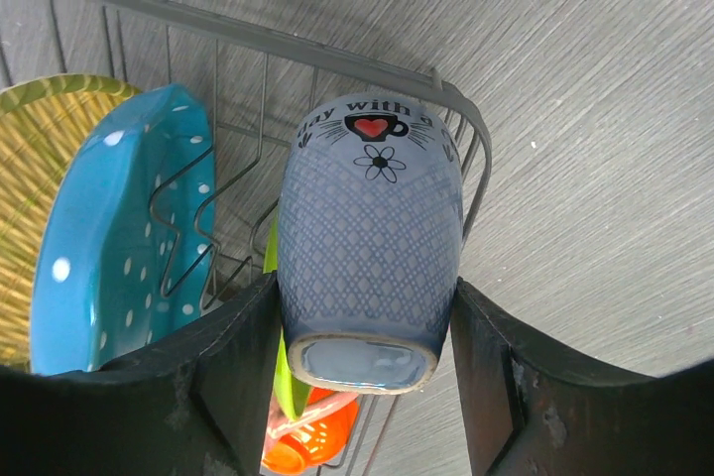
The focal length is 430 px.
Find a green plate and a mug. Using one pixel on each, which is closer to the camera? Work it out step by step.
Green plate: pixel (293, 391), depth ≈ 21.1 cm
Mug: pixel (371, 197), depth ≈ 11.7 cm
Depths: 11.7 < 21.1
Closer to the camera: mug
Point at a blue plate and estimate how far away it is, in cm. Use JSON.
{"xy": [146, 146], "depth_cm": 17.4}
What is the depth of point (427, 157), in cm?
12.5
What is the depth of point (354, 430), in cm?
45.8
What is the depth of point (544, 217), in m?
0.273
